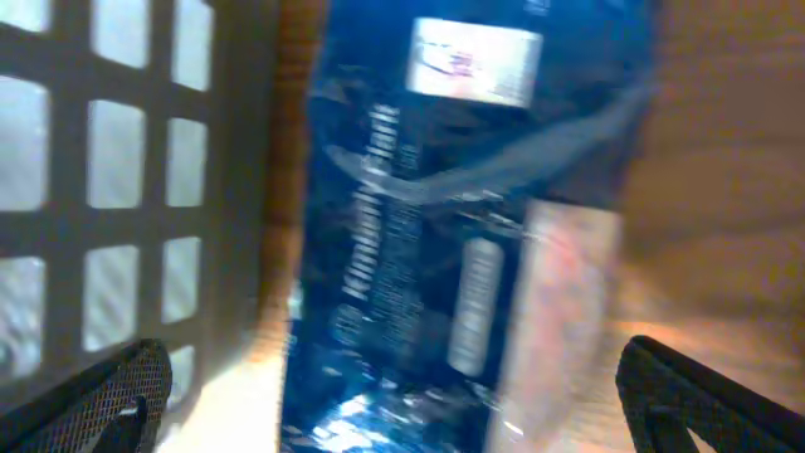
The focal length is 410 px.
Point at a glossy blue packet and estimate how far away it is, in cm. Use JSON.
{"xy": [479, 105], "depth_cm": 7.9}
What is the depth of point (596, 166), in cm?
7.7
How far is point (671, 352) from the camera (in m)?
0.081
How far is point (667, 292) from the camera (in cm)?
12.5
